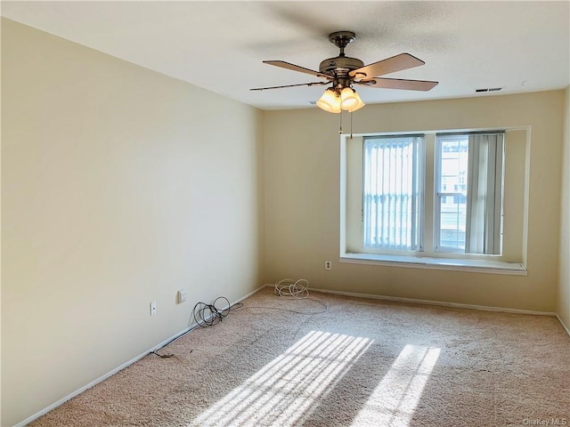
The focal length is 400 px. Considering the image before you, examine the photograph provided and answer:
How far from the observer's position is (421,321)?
4.01 m

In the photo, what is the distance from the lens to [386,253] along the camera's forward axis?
5086mm

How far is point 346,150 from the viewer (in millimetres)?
5125

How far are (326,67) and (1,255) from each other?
214cm

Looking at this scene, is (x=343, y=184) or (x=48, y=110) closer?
(x=48, y=110)

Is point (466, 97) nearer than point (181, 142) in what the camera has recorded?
No

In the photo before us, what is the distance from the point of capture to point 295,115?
5.03 m

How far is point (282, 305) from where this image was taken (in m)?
4.53

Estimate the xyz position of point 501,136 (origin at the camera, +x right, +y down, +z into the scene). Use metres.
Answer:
(2.44, -0.87, 4.50)

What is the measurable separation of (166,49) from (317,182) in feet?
8.78

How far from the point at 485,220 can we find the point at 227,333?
3.18m

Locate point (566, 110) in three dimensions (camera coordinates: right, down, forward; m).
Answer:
(2.73, -1.00, 3.86)

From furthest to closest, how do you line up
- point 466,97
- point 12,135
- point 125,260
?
1. point 466,97
2. point 125,260
3. point 12,135

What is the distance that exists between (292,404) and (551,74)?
11.0 ft

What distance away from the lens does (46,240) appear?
2438 mm

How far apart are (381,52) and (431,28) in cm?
46

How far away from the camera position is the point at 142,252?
321 centimetres

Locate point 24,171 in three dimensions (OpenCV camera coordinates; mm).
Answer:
(-1494, -243, 2289)

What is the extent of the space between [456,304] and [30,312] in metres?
4.05

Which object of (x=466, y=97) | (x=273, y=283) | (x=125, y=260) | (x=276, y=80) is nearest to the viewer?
(x=125, y=260)

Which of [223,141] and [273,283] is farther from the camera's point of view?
[273,283]

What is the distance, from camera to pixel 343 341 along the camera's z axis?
3551 millimetres

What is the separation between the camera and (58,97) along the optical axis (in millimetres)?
2486
